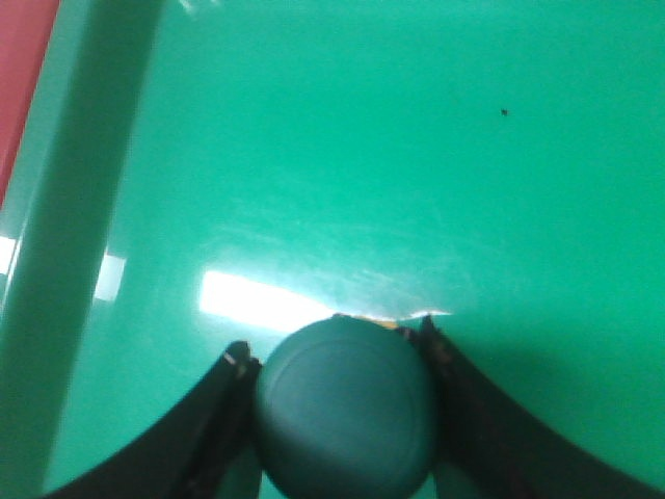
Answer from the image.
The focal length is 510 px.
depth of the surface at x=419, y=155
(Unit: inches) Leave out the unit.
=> 7.4
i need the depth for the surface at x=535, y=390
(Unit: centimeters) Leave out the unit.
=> 16.3
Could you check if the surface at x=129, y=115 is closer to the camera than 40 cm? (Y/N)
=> Y.
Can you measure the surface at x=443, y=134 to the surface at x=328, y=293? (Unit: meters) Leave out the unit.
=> 0.071
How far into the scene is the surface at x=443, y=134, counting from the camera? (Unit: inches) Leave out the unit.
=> 7.4
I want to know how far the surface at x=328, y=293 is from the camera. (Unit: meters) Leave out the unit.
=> 0.183
